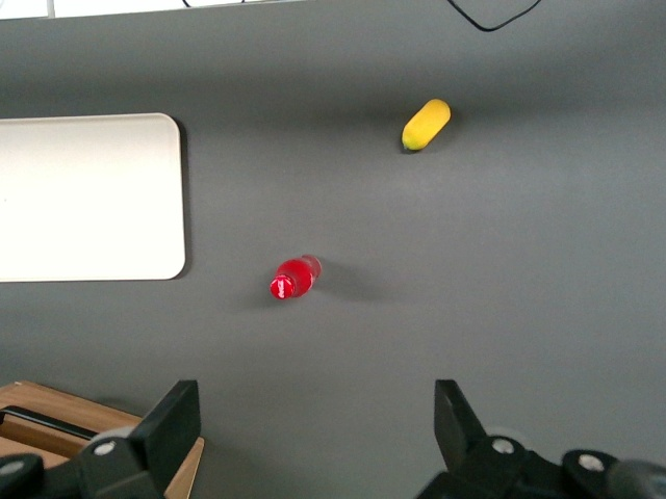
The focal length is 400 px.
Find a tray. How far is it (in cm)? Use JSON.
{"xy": [88, 197], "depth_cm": 65.7}
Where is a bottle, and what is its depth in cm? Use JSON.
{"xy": [291, 279], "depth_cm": 48.0}
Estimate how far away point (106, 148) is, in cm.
65.0
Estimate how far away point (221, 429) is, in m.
0.673
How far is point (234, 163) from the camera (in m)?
0.644
